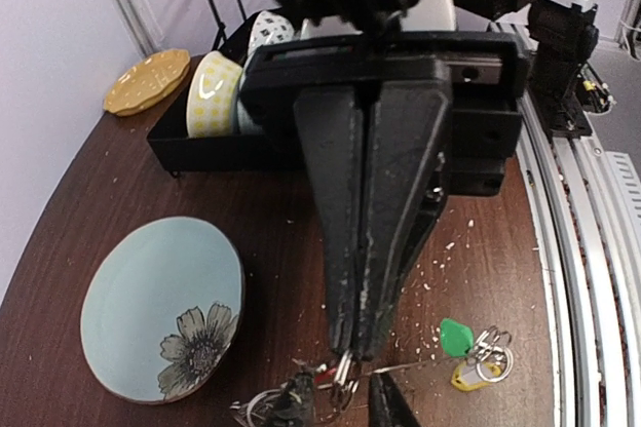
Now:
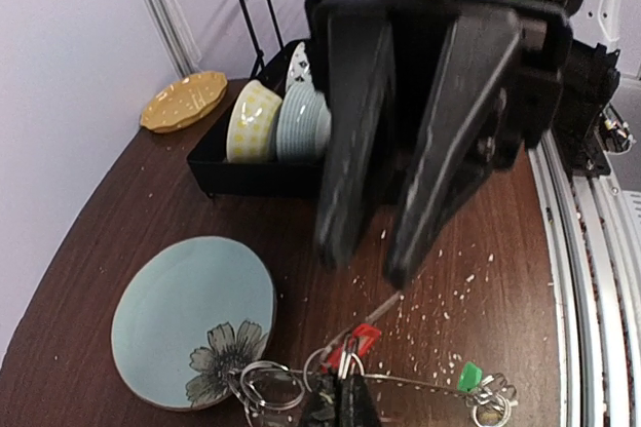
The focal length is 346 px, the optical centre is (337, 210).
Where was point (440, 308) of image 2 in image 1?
[419, 279]
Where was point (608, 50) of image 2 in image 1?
[584, 9]
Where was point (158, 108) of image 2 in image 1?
[121, 91]
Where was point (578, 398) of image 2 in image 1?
[572, 368]
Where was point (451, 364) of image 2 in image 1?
[435, 339]
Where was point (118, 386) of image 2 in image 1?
[92, 382]
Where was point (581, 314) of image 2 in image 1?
[569, 279]
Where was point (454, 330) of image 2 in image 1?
[436, 301]
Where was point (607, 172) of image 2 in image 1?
[588, 133]
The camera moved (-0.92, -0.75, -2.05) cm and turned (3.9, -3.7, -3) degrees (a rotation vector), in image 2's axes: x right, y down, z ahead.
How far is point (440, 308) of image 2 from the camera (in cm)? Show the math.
In image 1: (419, 279)
Lens distortion: small
Without the rotation = (419, 279) rotated by (-3.9, 3.7, 3) degrees = (440, 310)
Shift in y = 310 - 308 = 2 px, too small to triangulate
Depth: about 30.4 cm
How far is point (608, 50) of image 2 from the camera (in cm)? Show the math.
In image 1: (584, 9)
Lens distortion: too large to triangulate
Depth: about 28.1 cm
